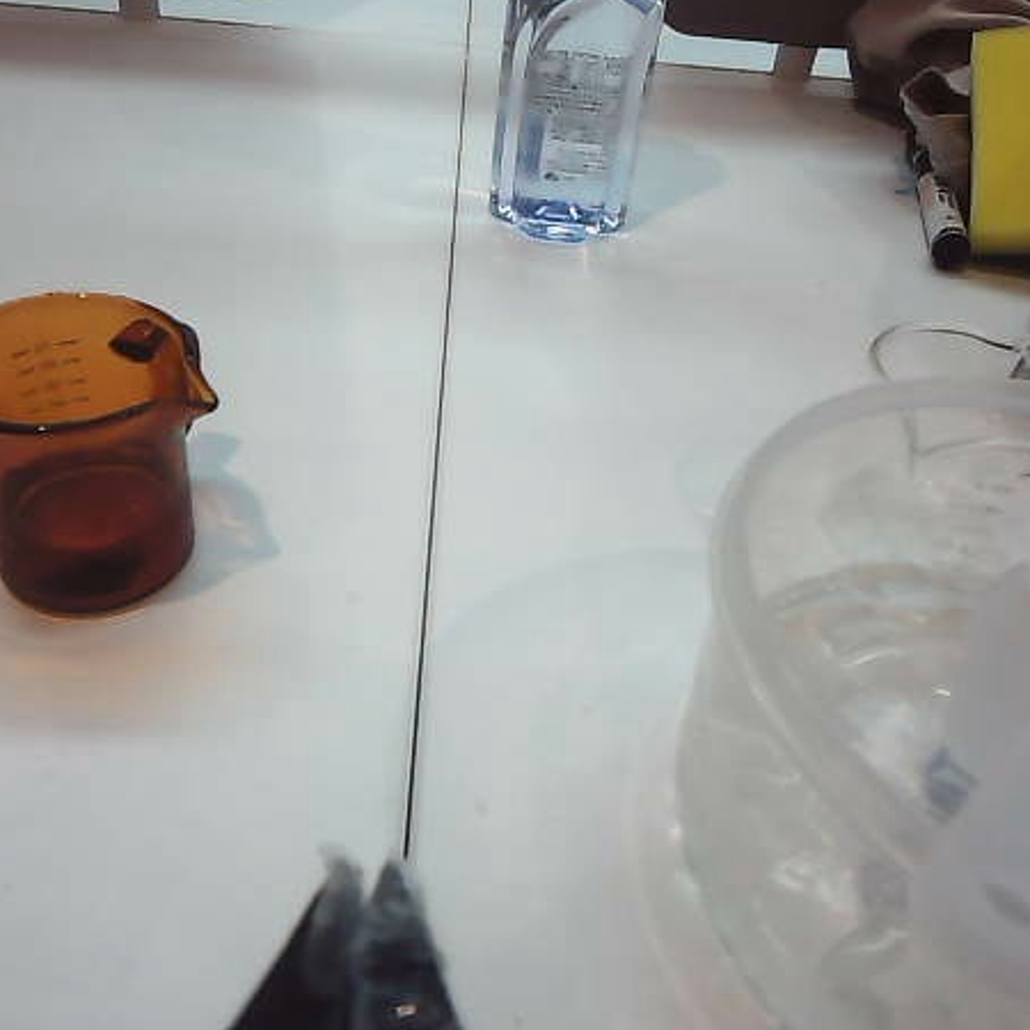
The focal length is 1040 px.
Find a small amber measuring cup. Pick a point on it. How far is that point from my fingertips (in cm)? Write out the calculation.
Where the fingertips would meet: pixel (371, 882), depth ≈ 9.6 cm
Small amber measuring cup: pixel (72, 394), depth ≈ 27.1 cm
Ahead = object depth − fingertip depth = 27.1 − 9.6 = 17.5 cm
Right of the fingertips ≈ -9.4 cm
Down from the fingertips ≈ -5.9 cm
Total distance = √(ahead² + right² + down²) = √(17.5² + (-9.4)² + (-5.9)²) = 20.7 cm
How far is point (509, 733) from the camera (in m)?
0.244
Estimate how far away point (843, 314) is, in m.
0.418
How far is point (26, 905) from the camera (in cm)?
20.3
